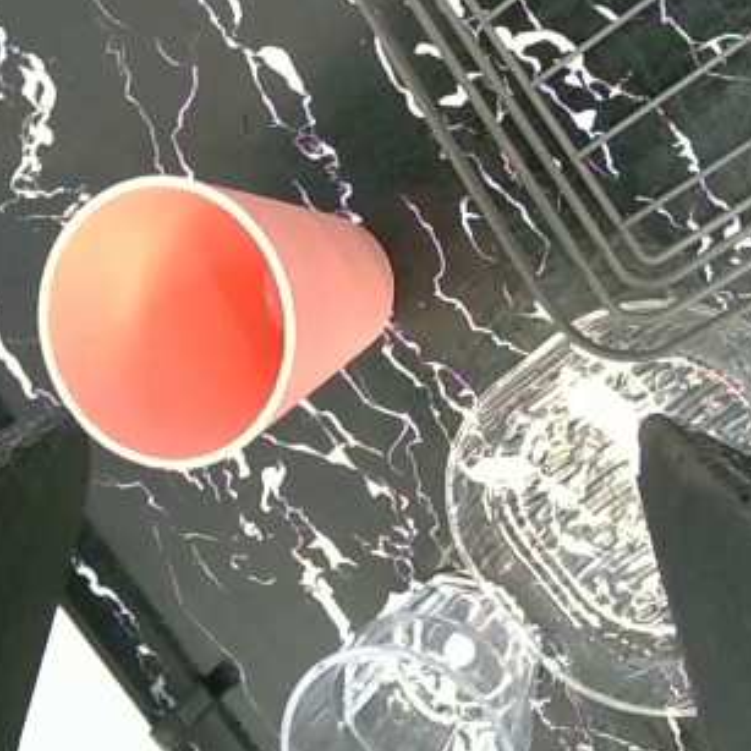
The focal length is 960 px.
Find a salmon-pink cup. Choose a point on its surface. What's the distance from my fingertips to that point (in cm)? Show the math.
Where the fingertips would meet: at (365, 424), depth ≈ 14.9 cm
Salmon-pink cup: at (196, 304), depth ≈ 36.8 cm
Forward = object depth − fingertip depth = 36.8 − 14.9 = 21.9 cm
Right of the fingertips ≈ -6.8 cm
Down from the fingertips ≈ -1.8 cm
Total distance = √(forward² + right² + down²) = √(21.9² + (-6.8)² + (-1.8)²) = 23.0 cm
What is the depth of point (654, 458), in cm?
14.1
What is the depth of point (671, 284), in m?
0.35
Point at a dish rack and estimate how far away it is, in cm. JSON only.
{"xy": [708, 28], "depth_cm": 34.0}
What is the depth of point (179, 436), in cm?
30.1
